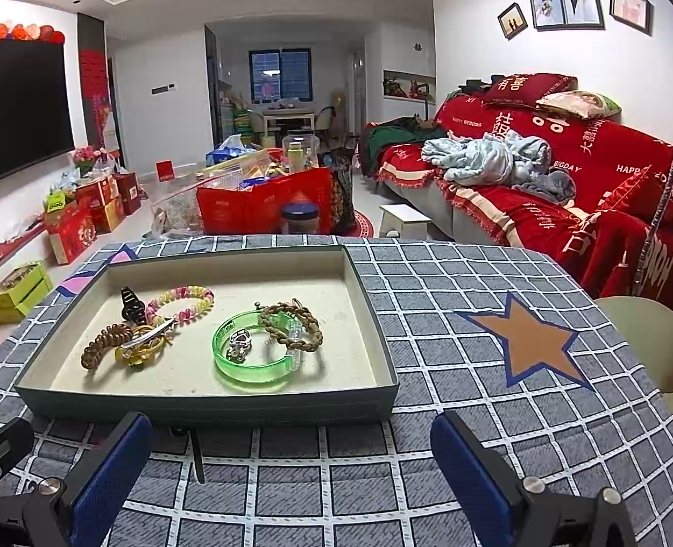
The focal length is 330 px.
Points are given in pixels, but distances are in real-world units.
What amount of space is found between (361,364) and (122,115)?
5210 millimetres

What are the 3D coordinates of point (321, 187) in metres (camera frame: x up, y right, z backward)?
(0.225, -0.035, -0.849)

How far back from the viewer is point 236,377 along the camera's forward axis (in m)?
0.226

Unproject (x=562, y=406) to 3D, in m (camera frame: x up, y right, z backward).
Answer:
(-0.100, 0.197, -0.215)

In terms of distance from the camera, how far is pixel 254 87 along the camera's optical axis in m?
5.325

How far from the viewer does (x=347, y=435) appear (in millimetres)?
196

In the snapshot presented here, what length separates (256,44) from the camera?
4929 mm

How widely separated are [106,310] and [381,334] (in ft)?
0.979

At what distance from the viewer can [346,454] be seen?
0.183 metres

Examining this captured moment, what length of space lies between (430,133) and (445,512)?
303.5 centimetres

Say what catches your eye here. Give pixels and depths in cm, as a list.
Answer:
- thin dark stick [195, 454]: 17.2 cm
- red sofa [554, 218]: 101.5 cm
- orange star [533, 339]: 29.3 cm

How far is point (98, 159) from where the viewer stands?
2300 mm

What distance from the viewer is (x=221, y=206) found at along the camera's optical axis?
757 millimetres

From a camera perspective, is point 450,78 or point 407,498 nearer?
point 407,498

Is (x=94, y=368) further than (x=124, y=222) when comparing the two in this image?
No

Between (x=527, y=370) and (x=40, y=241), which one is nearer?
(x=527, y=370)

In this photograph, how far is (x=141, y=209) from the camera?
8.635ft

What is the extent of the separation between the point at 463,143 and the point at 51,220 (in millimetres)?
2559
